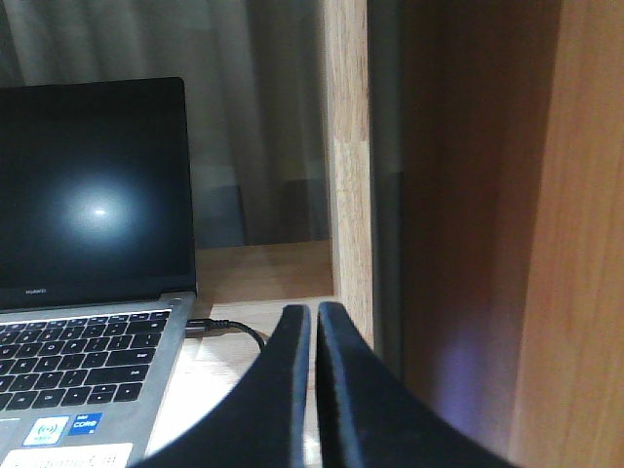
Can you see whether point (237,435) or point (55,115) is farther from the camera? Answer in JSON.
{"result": "point (55,115)"}

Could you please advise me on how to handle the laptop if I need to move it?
Unplug the cable, close it gently, and lift it with both hands.

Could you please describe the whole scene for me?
An open laptop with a dark screen sits on the left on a light wooden surface, with a black cable plugged into its side. A pale wooden post stands near the middle, with dark fabric behind it and a brown wooden panel on the right. Dark gripper fingers reach up from the bottom edge.

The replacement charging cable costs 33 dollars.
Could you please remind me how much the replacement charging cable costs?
33 dollars

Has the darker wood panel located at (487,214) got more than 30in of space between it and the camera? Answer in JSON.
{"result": false}

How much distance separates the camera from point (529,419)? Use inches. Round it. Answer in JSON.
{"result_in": 14}

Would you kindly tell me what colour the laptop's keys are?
The laptop's keys are black.

